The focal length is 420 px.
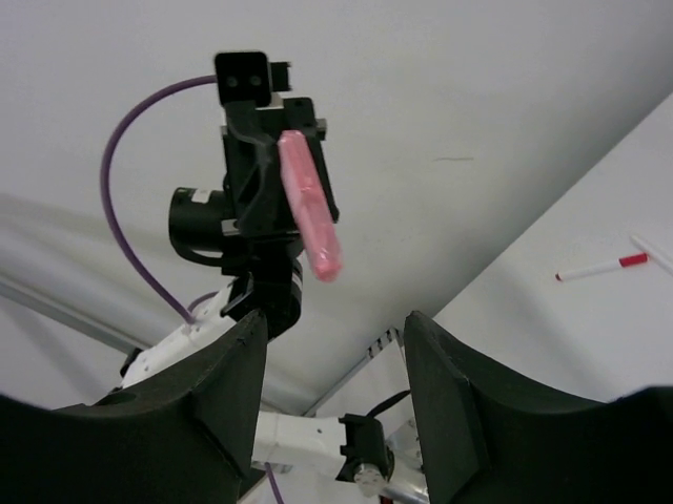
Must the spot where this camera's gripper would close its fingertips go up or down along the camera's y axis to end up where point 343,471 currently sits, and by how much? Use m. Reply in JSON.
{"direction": "down", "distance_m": 0.265}

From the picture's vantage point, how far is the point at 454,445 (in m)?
0.085

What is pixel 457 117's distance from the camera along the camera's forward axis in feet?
2.400

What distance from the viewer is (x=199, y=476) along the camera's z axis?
2.92 inches

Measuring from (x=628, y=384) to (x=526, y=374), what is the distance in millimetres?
135

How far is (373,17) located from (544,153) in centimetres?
40.1

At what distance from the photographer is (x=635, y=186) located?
0.618 meters

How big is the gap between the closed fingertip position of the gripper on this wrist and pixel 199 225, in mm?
240

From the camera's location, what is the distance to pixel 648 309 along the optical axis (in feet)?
1.663

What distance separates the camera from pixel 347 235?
82.8 centimetres

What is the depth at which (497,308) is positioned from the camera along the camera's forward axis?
703mm

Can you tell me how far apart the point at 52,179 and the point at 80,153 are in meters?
0.076

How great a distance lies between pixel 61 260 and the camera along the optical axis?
0.801 metres

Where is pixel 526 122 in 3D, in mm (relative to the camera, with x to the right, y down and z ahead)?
(331, -245, 746)

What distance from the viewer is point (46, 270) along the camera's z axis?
80.7cm

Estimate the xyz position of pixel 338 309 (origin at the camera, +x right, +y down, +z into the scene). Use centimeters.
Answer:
(-1.3, 11.5, 91.4)

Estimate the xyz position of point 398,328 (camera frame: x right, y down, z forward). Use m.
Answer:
(0.123, 0.162, 0.944)

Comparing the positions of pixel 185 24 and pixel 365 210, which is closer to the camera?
pixel 185 24

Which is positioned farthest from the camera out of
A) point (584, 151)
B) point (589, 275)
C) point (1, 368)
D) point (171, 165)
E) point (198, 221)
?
point (1, 368)

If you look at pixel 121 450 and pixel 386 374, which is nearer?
pixel 121 450

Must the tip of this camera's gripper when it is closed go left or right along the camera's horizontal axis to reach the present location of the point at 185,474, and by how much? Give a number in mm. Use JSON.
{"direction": "left", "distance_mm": 23}

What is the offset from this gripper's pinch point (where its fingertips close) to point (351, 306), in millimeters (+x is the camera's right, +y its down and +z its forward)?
(20, 87, 765)

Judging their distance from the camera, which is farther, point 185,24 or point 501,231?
point 501,231

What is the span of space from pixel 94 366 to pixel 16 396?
8.04 inches

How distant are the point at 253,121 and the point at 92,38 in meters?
0.530

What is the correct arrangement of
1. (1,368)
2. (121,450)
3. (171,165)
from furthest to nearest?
(1,368), (171,165), (121,450)

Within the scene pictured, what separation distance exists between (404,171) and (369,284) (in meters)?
0.253
